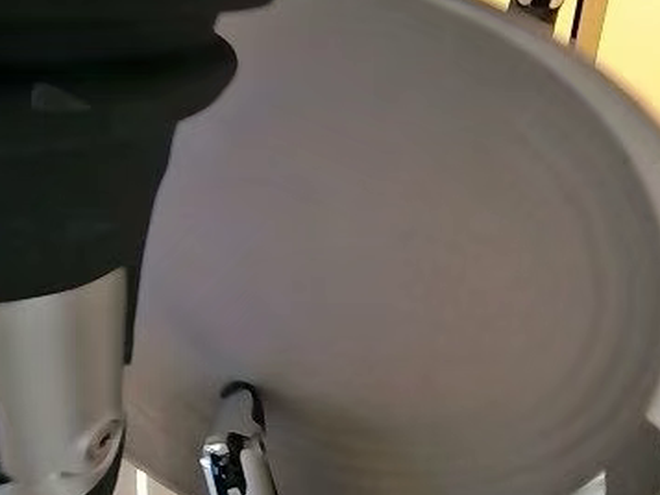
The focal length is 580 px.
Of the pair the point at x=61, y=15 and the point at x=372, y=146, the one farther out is the point at x=372, y=146.
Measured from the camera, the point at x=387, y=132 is 14.0 cm away.
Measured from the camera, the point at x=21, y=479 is 7.9 cm away.
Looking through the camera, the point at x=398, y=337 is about 18.5 cm away.
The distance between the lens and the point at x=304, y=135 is 14.9 cm.
